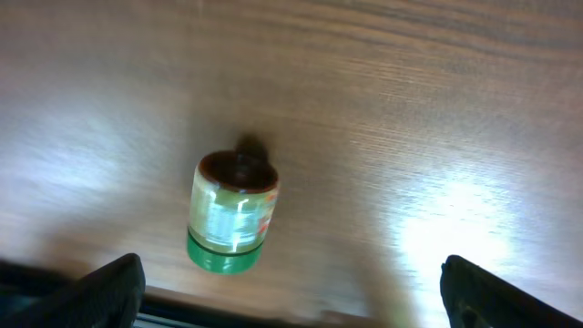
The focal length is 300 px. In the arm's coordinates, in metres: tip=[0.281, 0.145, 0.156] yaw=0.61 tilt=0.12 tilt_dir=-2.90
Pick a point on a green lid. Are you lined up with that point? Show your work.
Green lid: at (219, 263)
Spot straight below the gripper: (312, 131)
Offset right in the picture ≈ -0.064 m
Offset up in the picture ≈ -0.087 m
Picture right, in the arm's axes = (cos(yaw), sin(yaw)) = (cos(0.61), sin(0.61)) = (0.820, 0.573)
Picture up, in the arm's axes = (-sin(yaw), cos(yaw)) = (-0.573, 0.820)
Move = offset right × picture right + offset up × picture up = -0.064 × (0.820, 0.573) + (-0.087) × (-0.573, 0.820) = (-0.003, -0.108) m
New position = tip + move = (0.281, 0.145) + (-0.003, -0.108) = (0.278, 0.037) m
Distance to move = √((-0.003)² + (-0.108)²) = 0.108 m
Lined up (within 0.02 m)? 0.108 ≥ 0.02, so no
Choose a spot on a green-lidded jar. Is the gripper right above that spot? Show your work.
Green-lidded jar: at (233, 199)
Spot straight below the gripper: (312, 131)
Offset right in the picture ≈ -0.050 m
Offset up in the picture ≈ -0.031 m
Picture right, in the arm's axes = (cos(yaw), sin(yaw)) = (cos(0.61), sin(0.61)) = (0.820, 0.573)
Picture up, in the arm's axes = (-sin(yaw), cos(yaw)) = (-0.573, 0.820)
Move = offset right × picture right + offset up × picture up = -0.050 × (0.820, 0.573) + (-0.031) × (-0.573, 0.820) = (-0.023, -0.054) m
New position = tip + move = (0.281, 0.145) + (-0.023, -0.054) = (0.258, 0.091) m
Distance to move = √((-0.023)² + (-0.054)²) = 0.059 m
Lined up (within 0.02 m)? 0.059 ≥ 0.02, so no
